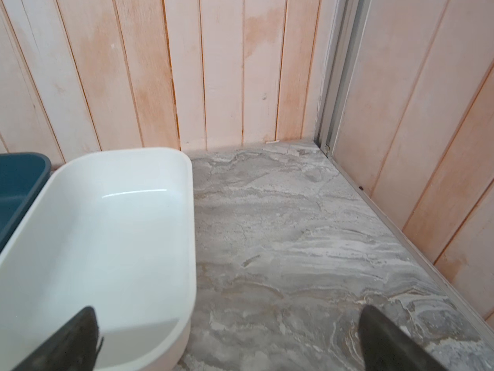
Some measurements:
Operator: how far from the white tub at <100, 248> are the gripper tips right now
In mm, please.
Robot: 265
